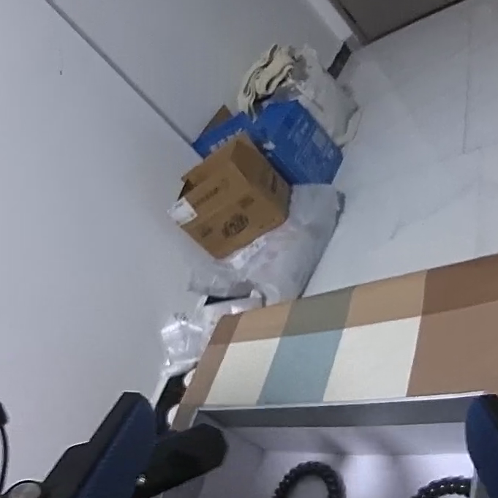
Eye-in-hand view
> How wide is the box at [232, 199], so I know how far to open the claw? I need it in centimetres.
Roughly 29.8 centimetres
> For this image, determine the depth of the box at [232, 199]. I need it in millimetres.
Roughly 1161 millimetres
